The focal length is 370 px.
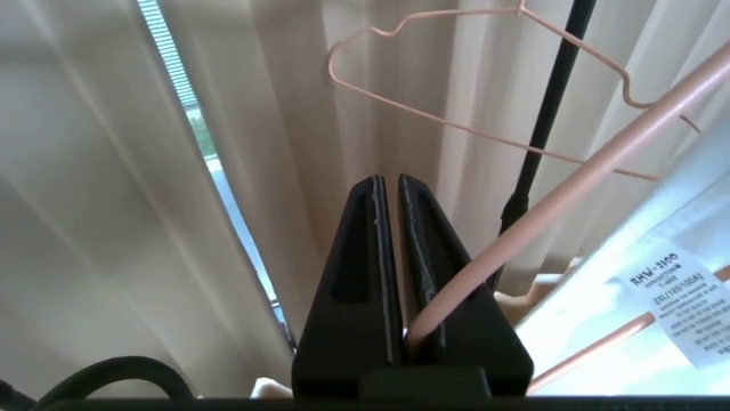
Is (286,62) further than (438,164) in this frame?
No

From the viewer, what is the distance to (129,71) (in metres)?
0.454

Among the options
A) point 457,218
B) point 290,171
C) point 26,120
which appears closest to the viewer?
point 26,120

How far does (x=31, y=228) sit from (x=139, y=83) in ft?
0.932

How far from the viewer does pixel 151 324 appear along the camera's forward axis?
75.2 cm

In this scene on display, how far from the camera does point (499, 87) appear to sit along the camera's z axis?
624 mm

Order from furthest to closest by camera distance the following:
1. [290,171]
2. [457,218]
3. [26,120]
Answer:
1. [457,218]
2. [290,171]
3. [26,120]

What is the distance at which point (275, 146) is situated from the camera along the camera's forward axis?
592 mm

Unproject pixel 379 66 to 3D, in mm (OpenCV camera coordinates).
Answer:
(26, -208, 555)

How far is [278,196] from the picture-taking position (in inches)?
25.82

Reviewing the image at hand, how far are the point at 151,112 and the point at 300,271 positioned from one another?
451 mm

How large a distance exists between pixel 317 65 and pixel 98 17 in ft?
0.847

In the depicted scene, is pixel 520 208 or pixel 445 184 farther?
pixel 445 184

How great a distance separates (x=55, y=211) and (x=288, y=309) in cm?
50.4

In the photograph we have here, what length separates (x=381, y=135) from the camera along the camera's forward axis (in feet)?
2.087

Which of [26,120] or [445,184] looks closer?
[26,120]

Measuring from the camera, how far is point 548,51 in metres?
0.599

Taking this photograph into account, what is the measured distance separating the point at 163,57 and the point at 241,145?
14.9 centimetres

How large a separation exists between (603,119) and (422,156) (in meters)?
0.381

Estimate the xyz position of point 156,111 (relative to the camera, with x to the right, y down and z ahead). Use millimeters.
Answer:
(-274, -126, 494)

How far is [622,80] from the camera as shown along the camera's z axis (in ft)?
2.204

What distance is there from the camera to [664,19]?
59.0 cm

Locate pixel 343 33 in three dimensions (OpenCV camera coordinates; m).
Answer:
(-0.024, -0.235, 0.505)
